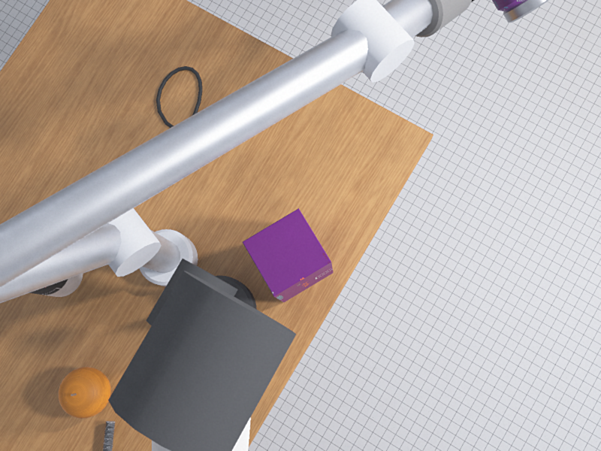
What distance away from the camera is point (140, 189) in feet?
1.683

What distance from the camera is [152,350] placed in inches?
11.68

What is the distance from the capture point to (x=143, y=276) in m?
0.829

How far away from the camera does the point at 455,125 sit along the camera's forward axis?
5.073 ft

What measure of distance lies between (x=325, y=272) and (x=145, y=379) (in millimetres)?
478

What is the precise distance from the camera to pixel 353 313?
4.872ft

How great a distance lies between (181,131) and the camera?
1.727 ft

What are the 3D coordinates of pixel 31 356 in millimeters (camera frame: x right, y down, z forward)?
(-346, 168, 821)

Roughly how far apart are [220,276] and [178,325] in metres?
0.497

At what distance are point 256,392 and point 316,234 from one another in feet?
1.720

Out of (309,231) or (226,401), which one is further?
(309,231)

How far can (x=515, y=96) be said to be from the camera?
60.97 inches

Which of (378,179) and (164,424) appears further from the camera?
(378,179)

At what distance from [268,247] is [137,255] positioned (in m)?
0.146

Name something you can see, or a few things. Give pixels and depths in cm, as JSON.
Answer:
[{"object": "box", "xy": [288, 256], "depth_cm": 70.1}]

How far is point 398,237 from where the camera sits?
1.509 metres

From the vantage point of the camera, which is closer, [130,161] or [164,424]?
[164,424]

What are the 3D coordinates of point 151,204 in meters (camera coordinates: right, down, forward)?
(-0.197, -0.028, 0.846)
